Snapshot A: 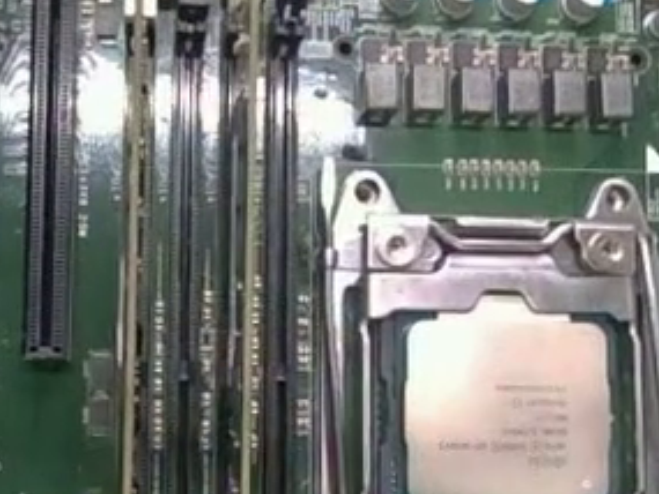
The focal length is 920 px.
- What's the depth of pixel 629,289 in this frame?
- 0.205 metres
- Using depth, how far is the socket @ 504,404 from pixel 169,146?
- 0.089 metres
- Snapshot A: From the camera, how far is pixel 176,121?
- 0.195 metres
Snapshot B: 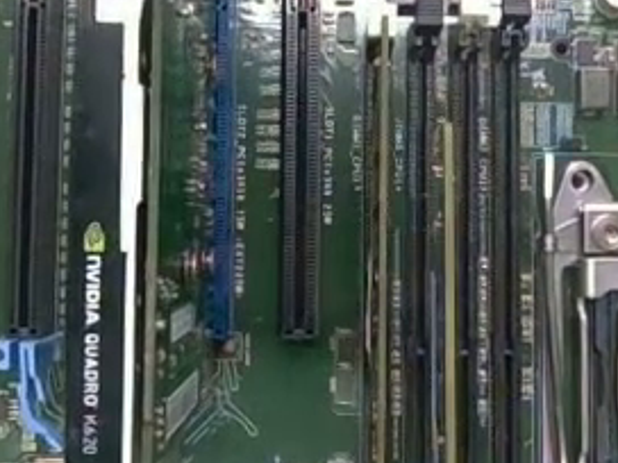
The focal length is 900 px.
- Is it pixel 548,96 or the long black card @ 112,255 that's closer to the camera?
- The long black card @ 112,255
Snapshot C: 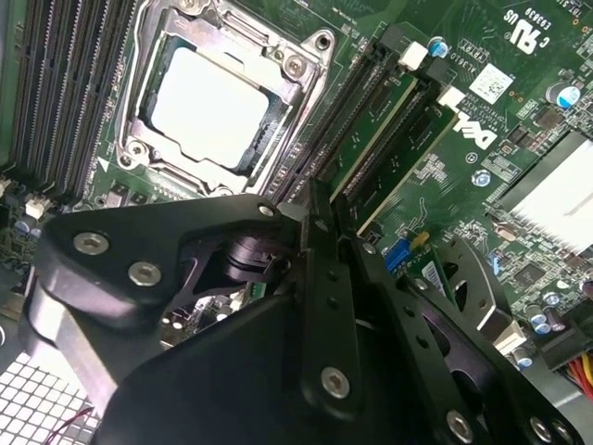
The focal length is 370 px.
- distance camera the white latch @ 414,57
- 0.128 metres
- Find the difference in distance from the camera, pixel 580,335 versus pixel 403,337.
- 0.106 metres
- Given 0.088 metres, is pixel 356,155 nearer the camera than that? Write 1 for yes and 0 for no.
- 0
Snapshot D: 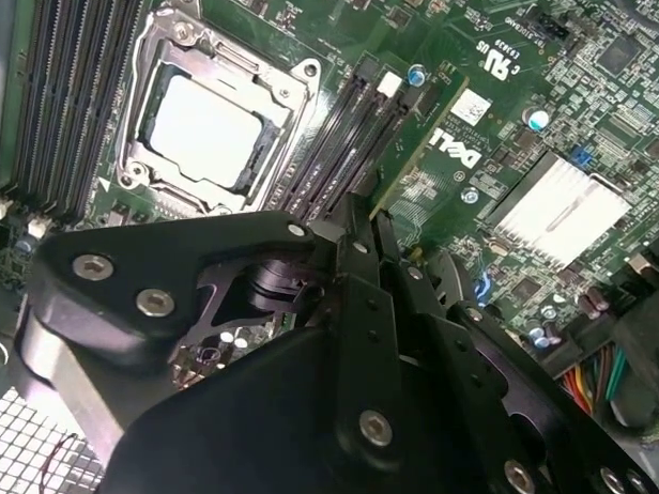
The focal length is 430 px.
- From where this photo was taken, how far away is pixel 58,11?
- 0.171 metres
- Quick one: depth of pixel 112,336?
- 0.068 metres
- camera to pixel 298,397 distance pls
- 0.073 metres
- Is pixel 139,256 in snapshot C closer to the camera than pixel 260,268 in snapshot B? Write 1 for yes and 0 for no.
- 1
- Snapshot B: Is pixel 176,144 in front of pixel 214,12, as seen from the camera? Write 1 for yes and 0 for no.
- 1
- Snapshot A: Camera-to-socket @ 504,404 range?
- 0.195 metres
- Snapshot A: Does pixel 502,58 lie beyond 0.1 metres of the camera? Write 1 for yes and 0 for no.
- 1
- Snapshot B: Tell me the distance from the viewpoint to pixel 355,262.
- 0.214 metres
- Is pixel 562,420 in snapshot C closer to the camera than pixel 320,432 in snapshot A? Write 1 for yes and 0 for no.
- 1
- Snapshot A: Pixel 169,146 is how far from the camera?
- 0.194 metres
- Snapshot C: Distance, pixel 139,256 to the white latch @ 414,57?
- 0.112 metres
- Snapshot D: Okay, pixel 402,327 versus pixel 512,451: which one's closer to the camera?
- Pixel 512,451
